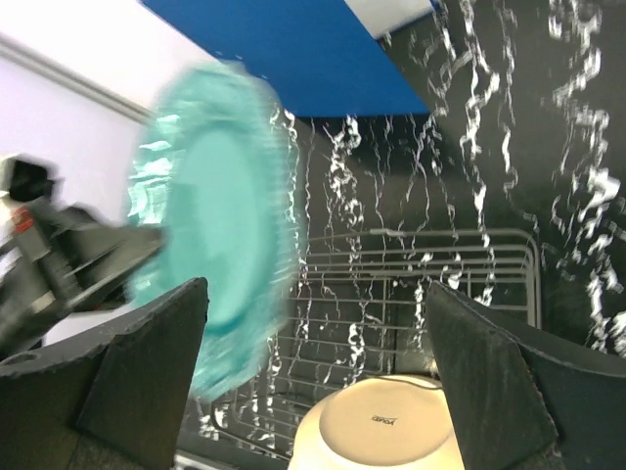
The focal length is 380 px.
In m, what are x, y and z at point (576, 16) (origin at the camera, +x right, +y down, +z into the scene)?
(0.317, -0.272, 0.462)

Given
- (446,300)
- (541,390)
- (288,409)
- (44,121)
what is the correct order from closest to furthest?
(541,390), (446,300), (288,409), (44,121)

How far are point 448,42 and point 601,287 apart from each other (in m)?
0.40

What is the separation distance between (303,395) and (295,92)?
474 mm

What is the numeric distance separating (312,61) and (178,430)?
48.6 cm

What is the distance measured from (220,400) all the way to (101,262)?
0.47 m

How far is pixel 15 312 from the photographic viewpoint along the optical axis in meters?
0.30

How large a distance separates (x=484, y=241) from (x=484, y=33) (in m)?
0.30

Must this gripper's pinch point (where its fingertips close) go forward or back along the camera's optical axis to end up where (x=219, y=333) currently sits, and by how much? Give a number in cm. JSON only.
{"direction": "forward", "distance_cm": 7.9}

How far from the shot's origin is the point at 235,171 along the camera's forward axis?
0.742 feet

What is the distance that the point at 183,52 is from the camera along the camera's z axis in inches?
28.81

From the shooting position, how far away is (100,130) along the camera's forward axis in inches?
33.18

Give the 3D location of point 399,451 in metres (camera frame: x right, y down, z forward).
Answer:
(0.072, 0.186, 0.332)

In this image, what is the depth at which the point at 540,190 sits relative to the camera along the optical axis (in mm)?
441

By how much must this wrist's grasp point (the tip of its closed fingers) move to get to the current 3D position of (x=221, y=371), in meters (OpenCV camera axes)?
(-0.051, 0.053, 0.061)

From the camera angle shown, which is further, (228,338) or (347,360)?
(347,360)

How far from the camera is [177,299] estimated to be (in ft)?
0.40

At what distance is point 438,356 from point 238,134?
0.517ft

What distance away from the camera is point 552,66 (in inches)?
18.32

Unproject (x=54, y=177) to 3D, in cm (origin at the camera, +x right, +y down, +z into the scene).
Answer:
(-24.7, -5.8, 35.7)

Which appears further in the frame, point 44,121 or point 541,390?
point 44,121

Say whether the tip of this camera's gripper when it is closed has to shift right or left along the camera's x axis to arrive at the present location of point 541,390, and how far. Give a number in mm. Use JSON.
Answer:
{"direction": "right", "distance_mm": 44}

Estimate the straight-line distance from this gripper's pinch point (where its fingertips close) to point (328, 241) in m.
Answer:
0.47

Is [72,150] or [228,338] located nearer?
[228,338]

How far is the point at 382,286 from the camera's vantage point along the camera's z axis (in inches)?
21.12

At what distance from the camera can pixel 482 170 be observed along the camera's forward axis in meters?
0.49

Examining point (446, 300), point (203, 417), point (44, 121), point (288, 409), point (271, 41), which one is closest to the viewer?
point (446, 300)
